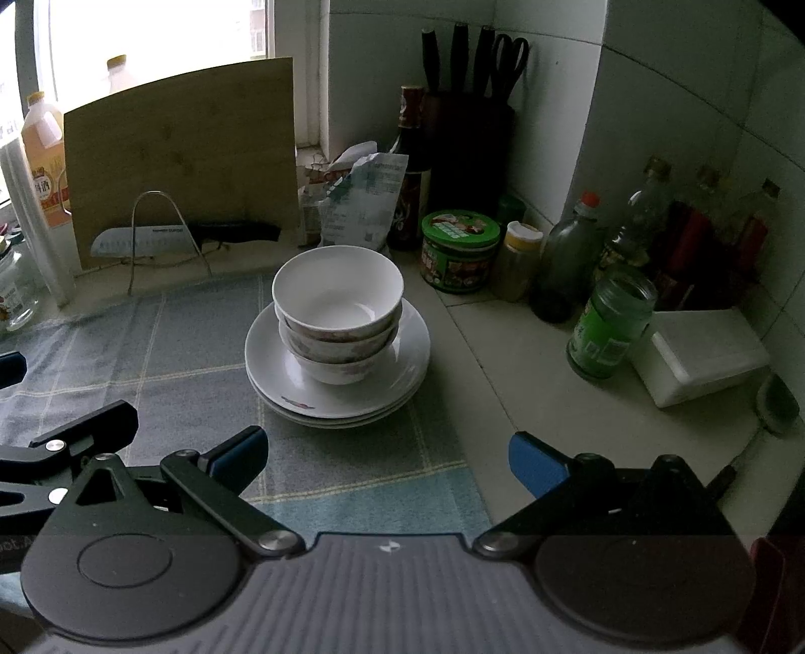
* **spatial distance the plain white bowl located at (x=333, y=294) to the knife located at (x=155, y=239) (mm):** 303
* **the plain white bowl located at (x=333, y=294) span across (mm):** 107
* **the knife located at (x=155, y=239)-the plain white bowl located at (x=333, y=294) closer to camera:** plain white bowl
